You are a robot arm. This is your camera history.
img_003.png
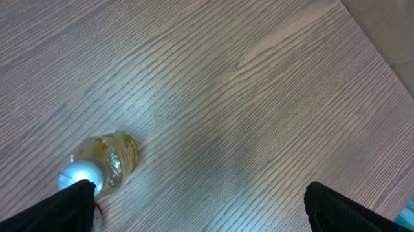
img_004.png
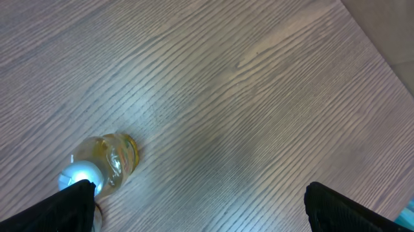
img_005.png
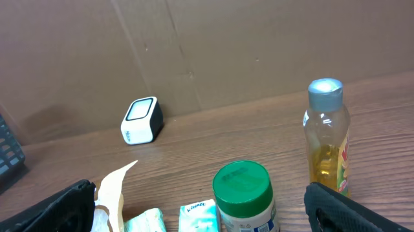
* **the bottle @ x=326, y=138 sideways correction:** 12.5 centimeters to the right
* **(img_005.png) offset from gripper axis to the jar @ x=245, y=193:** 4.1 centimeters to the right, 9.4 centimeters down
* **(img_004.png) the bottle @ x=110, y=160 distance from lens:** 19.8 centimeters
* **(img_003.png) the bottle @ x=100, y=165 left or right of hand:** left
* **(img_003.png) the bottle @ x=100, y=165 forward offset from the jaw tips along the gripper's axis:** 6.3 centimeters
